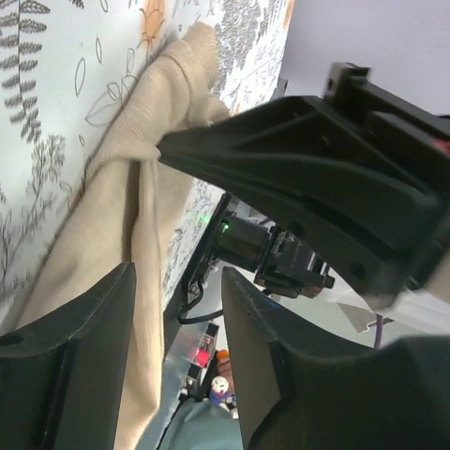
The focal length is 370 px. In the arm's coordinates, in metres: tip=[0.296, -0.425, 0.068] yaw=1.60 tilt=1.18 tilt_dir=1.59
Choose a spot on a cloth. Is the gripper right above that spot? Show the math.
Cloth: pixel (138, 196)
Going straight down, the gripper lands at: (88, 241)
Offset right in the image ≈ 0.035 m
Offset up in the image ≈ -0.003 m
Image right, in the arm's axes = (cos(yaw), sin(yaw)) = (cos(1.60), sin(1.60)) = (-0.029, 1.000)
Image up, in the arm's axes = (-sin(yaw), cos(yaw)) = (-1.000, -0.029)
Move = offset right · image right + offset up · image up = 0.035 · (-0.029, 1.000) + (-0.003) · (-1.000, -0.029) = (0.002, 0.035) m
Target = tip + move = (0.296, -0.425) + (0.002, 0.035) = (0.298, -0.390) m
Length of the move = √(0.002² + 0.035²) = 0.035 m
Lined up (within 0.02 m)? 0.035 ≥ 0.02, so no
